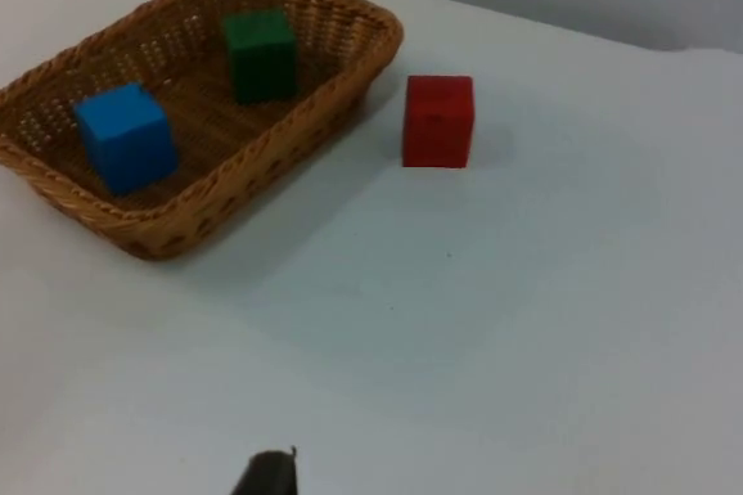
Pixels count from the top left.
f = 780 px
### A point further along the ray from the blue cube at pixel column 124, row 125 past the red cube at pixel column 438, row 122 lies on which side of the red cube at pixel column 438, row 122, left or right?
Right

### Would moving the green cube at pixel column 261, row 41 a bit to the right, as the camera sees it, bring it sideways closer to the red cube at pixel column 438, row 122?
Yes

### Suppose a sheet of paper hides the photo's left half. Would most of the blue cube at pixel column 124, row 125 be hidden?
Yes

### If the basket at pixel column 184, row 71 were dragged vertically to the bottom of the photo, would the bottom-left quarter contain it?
Yes

